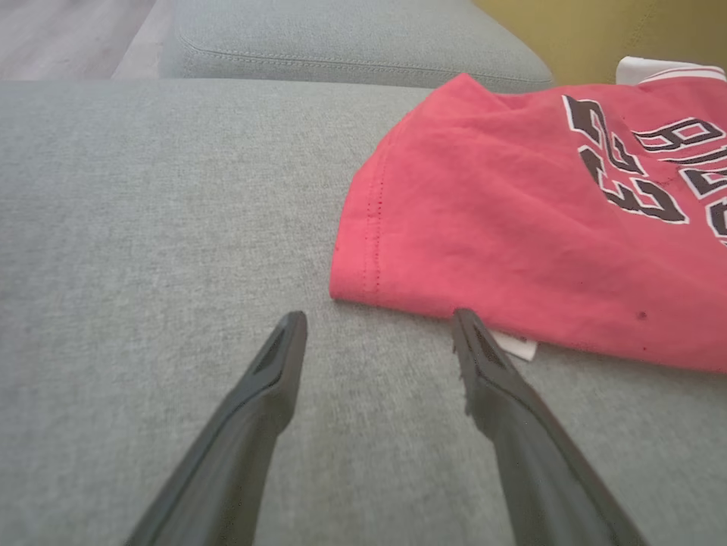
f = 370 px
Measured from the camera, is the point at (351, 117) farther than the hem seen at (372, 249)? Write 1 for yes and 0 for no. 1
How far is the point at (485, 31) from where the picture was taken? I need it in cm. Approximately 57.8cm.
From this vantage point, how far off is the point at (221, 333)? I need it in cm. Approximately 12.6cm.
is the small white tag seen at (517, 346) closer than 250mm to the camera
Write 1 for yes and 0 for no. 1
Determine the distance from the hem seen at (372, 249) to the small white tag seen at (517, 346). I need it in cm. Approximately 6.6cm.
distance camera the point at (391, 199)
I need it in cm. Approximately 15.4cm.
